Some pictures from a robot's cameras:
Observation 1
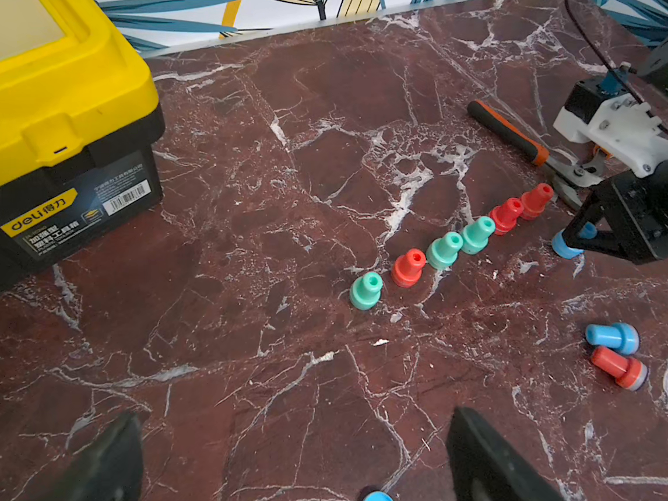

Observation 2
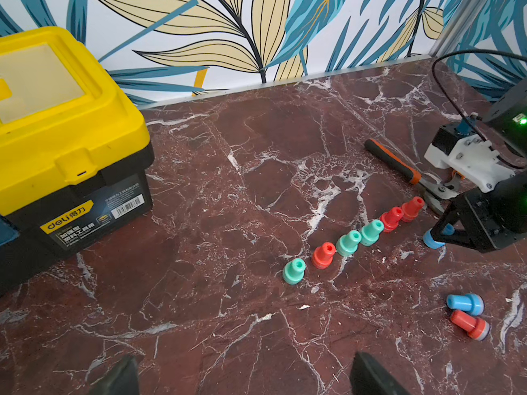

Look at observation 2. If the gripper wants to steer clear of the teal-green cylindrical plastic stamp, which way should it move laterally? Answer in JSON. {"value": "left"}
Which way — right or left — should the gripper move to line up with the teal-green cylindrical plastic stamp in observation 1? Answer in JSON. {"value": "right"}
